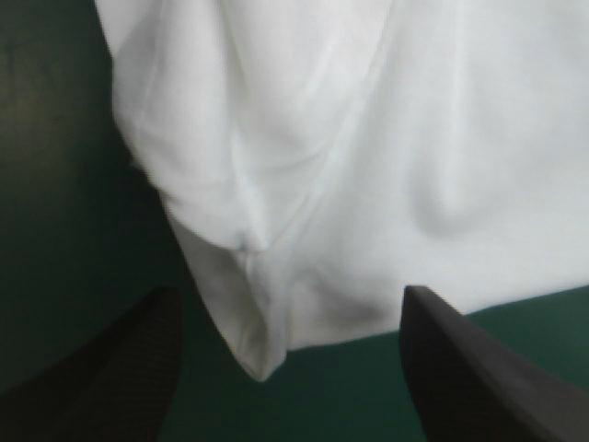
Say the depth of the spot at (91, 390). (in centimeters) 7 centimeters
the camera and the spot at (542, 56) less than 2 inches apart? no
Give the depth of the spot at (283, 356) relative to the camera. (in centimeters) 15 centimeters
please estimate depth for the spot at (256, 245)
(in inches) 5 inches
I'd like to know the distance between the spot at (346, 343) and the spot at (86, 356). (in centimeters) 10 centimeters
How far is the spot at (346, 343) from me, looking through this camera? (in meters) 0.16 meters
